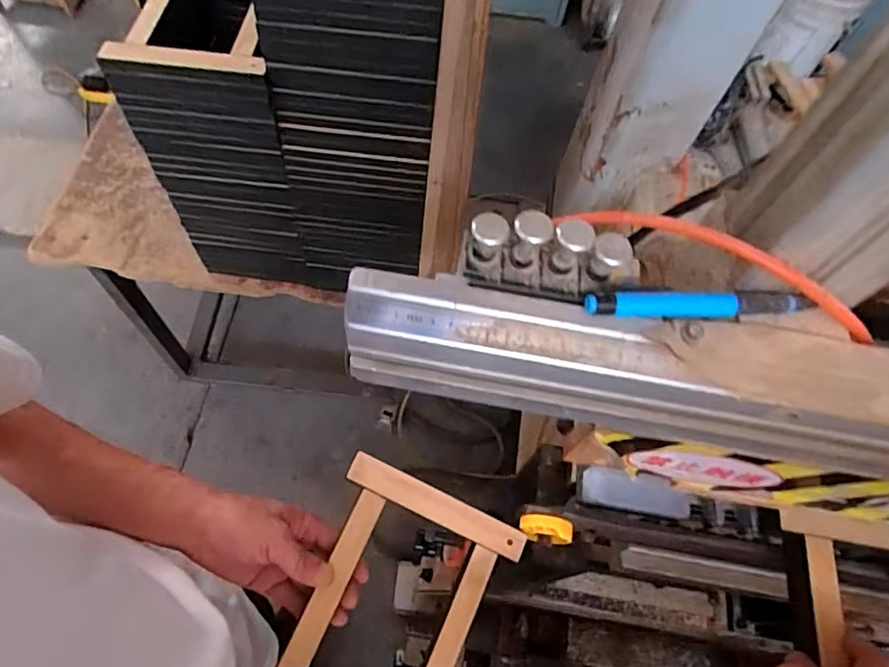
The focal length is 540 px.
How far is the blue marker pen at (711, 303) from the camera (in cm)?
28.7
